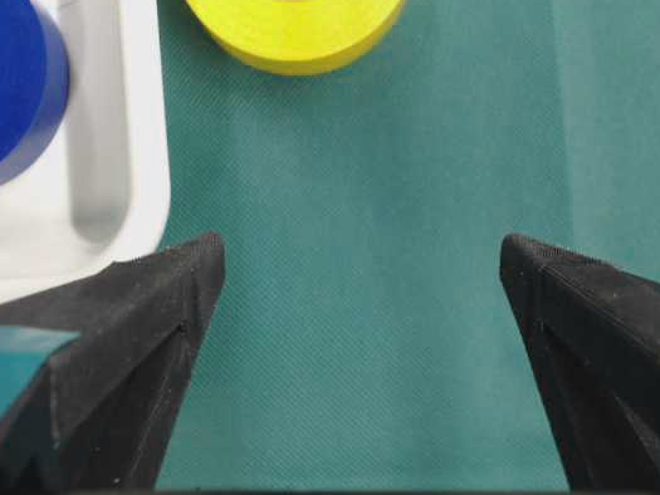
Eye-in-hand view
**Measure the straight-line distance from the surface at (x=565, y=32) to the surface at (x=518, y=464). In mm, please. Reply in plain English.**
I'd say 136mm.

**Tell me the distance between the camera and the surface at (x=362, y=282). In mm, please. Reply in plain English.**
250mm from the camera.

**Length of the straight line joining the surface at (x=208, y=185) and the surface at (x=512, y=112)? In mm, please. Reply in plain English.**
They're about 99mm apart.

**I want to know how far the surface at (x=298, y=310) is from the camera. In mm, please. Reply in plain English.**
I'd say 250mm.

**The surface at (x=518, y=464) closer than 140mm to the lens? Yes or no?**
no

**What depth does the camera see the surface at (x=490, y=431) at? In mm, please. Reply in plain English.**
The surface at (x=490, y=431) sits about 246mm away.

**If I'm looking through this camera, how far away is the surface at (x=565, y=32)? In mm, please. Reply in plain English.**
Roughly 252mm.

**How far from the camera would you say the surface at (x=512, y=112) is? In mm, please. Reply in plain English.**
Close to 251mm.

